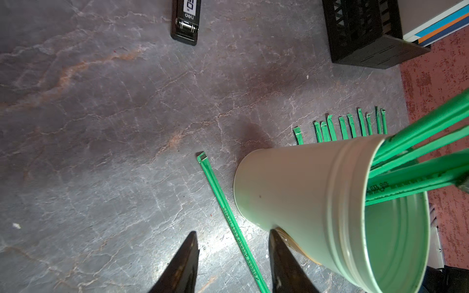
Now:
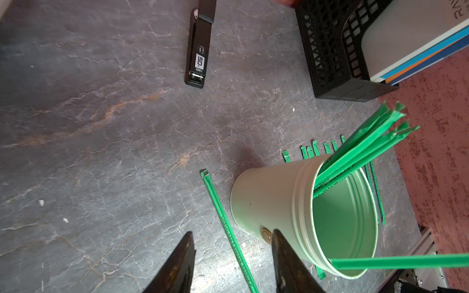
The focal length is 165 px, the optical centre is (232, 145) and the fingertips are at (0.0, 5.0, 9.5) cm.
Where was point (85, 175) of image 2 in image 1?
[38, 166]
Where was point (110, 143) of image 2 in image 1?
[71, 121]
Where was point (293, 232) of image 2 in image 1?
[325, 241]
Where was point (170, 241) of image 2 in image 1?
[163, 240]
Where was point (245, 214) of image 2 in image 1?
[252, 206]
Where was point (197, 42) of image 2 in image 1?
out of view
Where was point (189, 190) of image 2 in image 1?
[183, 179]
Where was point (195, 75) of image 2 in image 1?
[185, 25]
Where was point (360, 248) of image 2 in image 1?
[404, 254]
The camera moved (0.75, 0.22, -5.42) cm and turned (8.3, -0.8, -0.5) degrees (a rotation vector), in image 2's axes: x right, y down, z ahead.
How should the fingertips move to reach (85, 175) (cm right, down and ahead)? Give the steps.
Match in image 1: (38, 166)
Lens distortion: small
Corrected for the turn = (38, 166) rotated by (-8.3, 0.8, 0.5) degrees = (38, 189)
Disparity in x = 38 - 85 = -47 px
Pixels from centre = 38 - 232 = -194 px
Depth = (focal length * move right - pixels from centre * move ahead) / disparity = (165 * 0.75 - (-194) * (-5.42)) / (-47) = (123.75 - 1051.48) / (-47) = -927.73 / (-47) = 19.7 cm
Right of the camera: about -17.6 cm
Down from the camera: about 3.4 cm
From the fingertips = (right, down, depth) - fingertips = (-17.6, 3.4, 19.7) - (0.0, 5.0, 9.5) = (-17.6, -1.6, 10.2) cm
Between the fingers? no
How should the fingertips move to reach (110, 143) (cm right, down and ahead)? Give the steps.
Match in image 1: (71, 121)
Lens distortion: small
Corrected for the turn = (71, 121) rotated by (-8.3, 0.8, 0.5) degrees = (77, 144)
Disparity in x = 77 - 110 = -33 px
Pixels from centre = 77 - 232 = -155 px
Depth = (focal length * move right - pixels from centre * move ahead) / disparity = (165 * 0.75 - (-155) * (-5.42)) / (-33) = (123.75 - 840.1) / (-33) = -716.35 / (-33) = 21.7 cm
Right of the camera = (x - centre x) * depth / focal length = (110 - 232) * 21.7 / 165 = -16.0 cm
Down from the camera = (y - centre y) * depth / focal length = (143 - 145) * 21.7 / 165 = -0.3 cm
From the fingertips = (right, down, depth) - fingertips = (-16.0, -0.3, 21.7) - (0.0, 5.0, 9.5) = (-16.0, -5.3, 12.2) cm
Between the fingers? no
